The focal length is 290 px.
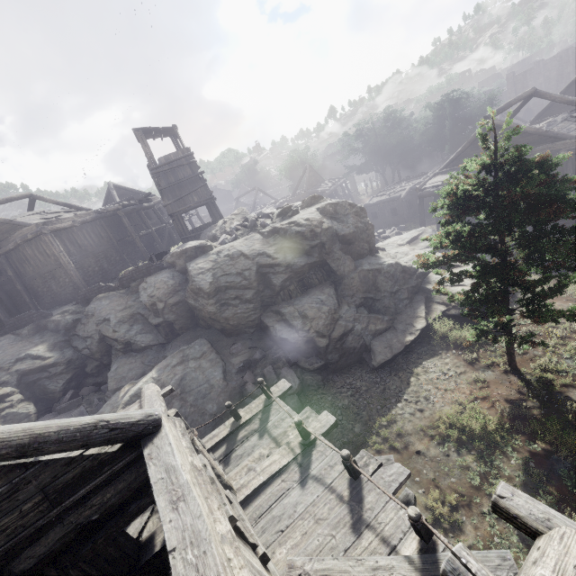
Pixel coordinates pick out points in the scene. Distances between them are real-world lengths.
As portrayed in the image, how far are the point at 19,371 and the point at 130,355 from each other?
237 inches

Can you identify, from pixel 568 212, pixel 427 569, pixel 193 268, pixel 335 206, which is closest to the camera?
pixel 427 569

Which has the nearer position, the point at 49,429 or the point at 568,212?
the point at 49,429

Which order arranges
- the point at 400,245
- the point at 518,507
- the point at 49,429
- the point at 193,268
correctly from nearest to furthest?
the point at 518,507 < the point at 49,429 < the point at 193,268 < the point at 400,245

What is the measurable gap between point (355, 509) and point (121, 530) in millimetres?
3941

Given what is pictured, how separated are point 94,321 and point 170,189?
35.6 feet

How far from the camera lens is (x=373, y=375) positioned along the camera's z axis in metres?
12.0

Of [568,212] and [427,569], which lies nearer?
[427,569]

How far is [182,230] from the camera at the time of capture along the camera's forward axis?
22.7 metres

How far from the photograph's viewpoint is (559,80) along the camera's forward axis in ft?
188

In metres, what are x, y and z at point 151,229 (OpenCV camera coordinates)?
(-12.55, -5.34, 26.50)

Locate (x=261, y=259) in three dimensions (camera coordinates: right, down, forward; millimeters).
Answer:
(-1320, -1410, 14320)

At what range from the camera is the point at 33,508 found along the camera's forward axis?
383 centimetres

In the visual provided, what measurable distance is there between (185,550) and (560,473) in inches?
356

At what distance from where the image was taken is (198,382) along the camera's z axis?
41.2ft

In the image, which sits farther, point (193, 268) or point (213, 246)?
point (213, 246)

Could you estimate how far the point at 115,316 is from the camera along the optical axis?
55.5 ft

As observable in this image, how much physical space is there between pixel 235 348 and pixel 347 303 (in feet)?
19.6

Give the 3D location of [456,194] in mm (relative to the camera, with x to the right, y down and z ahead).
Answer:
(4658, -2571, 7949)

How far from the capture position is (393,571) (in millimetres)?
4324

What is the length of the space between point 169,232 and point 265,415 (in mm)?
24912

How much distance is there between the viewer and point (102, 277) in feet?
74.9

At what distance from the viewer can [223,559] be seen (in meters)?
2.77
